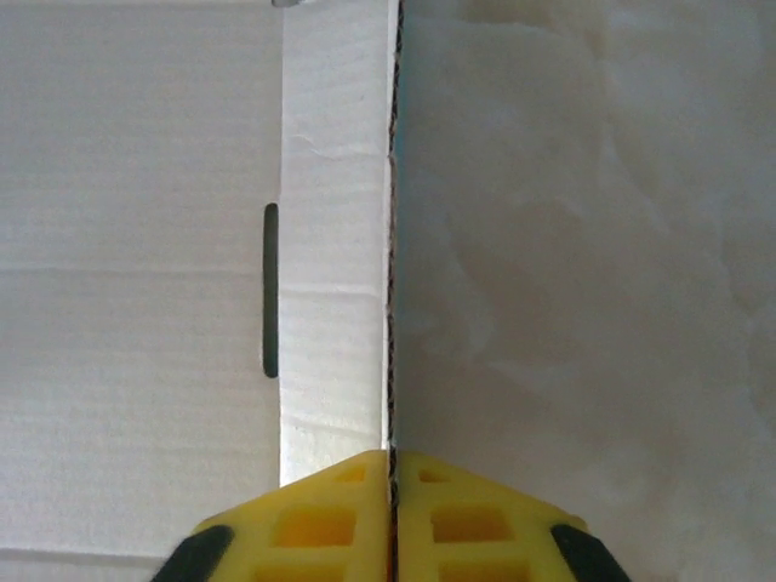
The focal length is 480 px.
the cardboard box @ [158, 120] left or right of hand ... left
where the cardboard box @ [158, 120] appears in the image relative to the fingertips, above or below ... above
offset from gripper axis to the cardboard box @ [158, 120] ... 6 centimeters to the left and 6 centimeters up
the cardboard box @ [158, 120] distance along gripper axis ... 5 centimeters
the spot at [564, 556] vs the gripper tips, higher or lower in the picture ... lower
